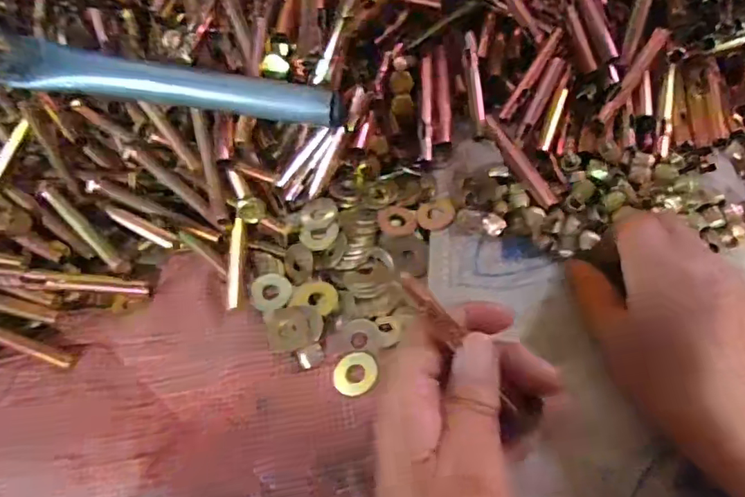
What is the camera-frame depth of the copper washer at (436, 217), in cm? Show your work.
Opposite edges: (416, 214), (456, 214)
Physical span across the line of sight ≈ 2.6 cm
Span in pixels = 456 - 416 = 40 px
Focal length ≈ 510 px
Distance from the camera = focal length * physical span / span in pixels = 510 * 2.6 / 40 = 33.1 cm
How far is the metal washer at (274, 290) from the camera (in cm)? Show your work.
Opposite edges: (249, 292), (292, 292)
Physical span across the line of sight ≈ 2.6 cm
Span in pixels = 292 - 249 = 43 px
Distance from the camera = focal length * physical span / span in pixels = 510 * 2.6 / 43 = 30.8 cm
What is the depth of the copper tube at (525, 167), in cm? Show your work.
Opposite edges: (484, 117), (552, 206)
Physical span across the line of sight ≈ 7.2 cm
Span in pixels = sqrt((552 - 484)^2 + (206 - 117)^2) = 112 px
Distance from the camera = focal length * physical span / span in pixels = 510 * 7.2 / 112 = 32.8 cm
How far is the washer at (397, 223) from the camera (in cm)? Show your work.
Opposite edges: (377, 221), (417, 221)
Physical span across the line of sight ≈ 2.6 cm
Span in pixels = 417 - 377 = 40 px
Distance from the camera = focal length * physical span / span in pixels = 510 * 2.6 / 40 = 33.1 cm
